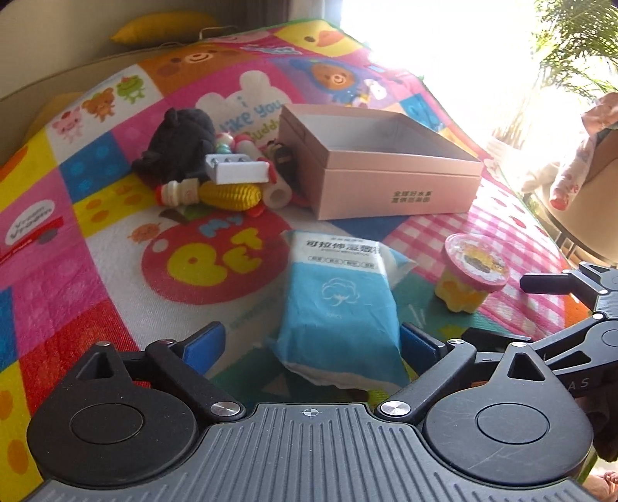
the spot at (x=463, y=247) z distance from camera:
19 centimetres
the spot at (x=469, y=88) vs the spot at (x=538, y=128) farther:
The spot at (x=469, y=88)
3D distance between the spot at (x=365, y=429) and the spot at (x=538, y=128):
185 centimetres
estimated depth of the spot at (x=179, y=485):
3 centimetres
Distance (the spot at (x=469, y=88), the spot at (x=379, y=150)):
181 centimetres
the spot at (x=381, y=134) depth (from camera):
43 centimetres
